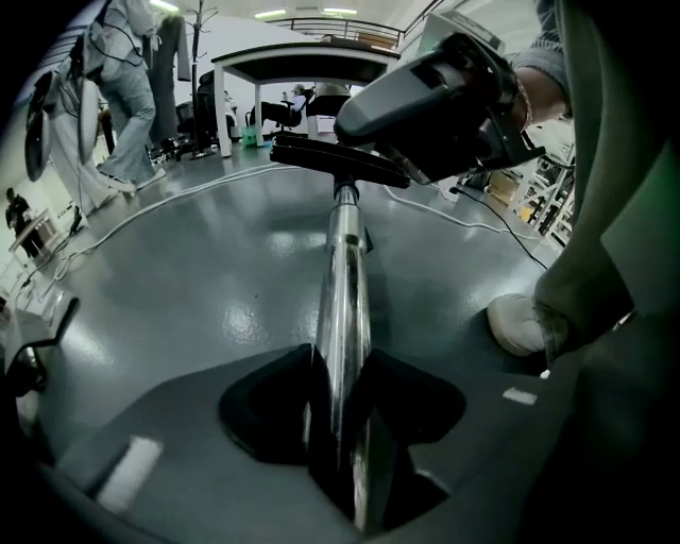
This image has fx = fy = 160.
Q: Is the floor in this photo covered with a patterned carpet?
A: No, it is smooth and glossy.
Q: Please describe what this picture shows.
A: The picture is a wide-angle view of an indoor workspace with a glossy grey floor, a shiny metal pole with a dark crossbar in the centre, a table behind it, cables on the floor, and several people partly visible around the edges.
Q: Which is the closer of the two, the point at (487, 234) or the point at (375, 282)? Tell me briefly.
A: Closer: the point at (375, 282)
